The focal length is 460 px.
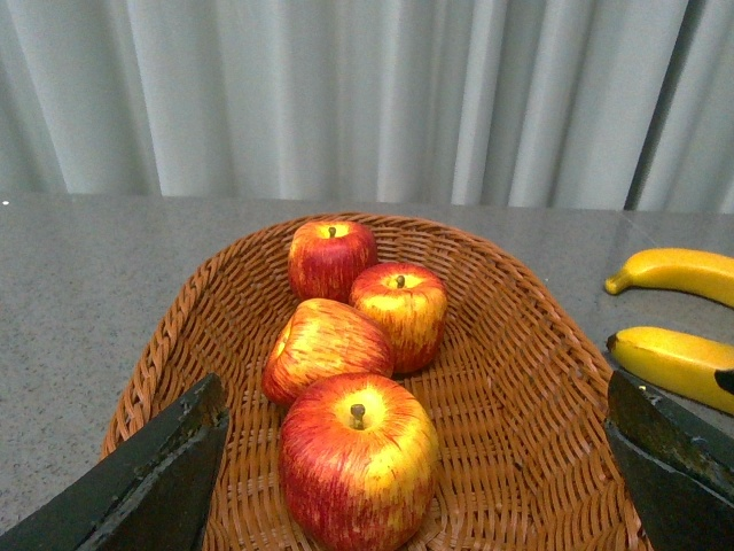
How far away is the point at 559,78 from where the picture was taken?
1.850 feet

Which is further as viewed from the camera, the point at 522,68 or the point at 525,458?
the point at 522,68

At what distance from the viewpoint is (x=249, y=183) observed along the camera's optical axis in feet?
2.20

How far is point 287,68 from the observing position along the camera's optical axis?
0.55 metres

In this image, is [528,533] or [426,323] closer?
[528,533]

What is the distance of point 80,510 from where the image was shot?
0.06 m

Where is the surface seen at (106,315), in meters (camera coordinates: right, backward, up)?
(-0.221, -0.386, -0.028)

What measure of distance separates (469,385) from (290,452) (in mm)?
157

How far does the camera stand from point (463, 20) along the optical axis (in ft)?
1.79

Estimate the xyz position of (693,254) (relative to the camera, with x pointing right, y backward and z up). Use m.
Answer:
(0.314, -0.436, 0.027)

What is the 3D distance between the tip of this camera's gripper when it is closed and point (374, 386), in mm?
110

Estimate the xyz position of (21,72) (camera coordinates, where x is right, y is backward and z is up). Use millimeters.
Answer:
(-447, -587, 271)

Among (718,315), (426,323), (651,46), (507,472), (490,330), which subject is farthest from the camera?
(651,46)

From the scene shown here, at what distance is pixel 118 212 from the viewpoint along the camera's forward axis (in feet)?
1.91

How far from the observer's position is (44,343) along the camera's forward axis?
351 mm

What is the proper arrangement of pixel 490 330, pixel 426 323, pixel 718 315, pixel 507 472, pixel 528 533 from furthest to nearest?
1. pixel 718 315
2. pixel 490 330
3. pixel 426 323
4. pixel 507 472
5. pixel 528 533

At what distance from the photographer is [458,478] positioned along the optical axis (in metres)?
0.24

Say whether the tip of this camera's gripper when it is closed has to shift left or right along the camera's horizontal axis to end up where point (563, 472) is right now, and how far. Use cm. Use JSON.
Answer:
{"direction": "right", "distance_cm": 8.7}

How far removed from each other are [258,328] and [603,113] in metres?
0.52

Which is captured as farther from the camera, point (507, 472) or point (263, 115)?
point (263, 115)

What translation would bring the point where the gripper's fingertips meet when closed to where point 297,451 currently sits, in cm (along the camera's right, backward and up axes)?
(-3.6, -7.7, -4.5)

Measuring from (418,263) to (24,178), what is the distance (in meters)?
0.62

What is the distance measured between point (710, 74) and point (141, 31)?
0.68 meters

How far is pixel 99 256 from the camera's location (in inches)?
18.80

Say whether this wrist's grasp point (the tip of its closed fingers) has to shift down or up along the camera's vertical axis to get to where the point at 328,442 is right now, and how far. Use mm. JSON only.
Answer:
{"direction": "down", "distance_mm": 41}

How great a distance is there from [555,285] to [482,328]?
15.3 cm

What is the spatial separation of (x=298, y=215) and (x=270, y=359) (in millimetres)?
372
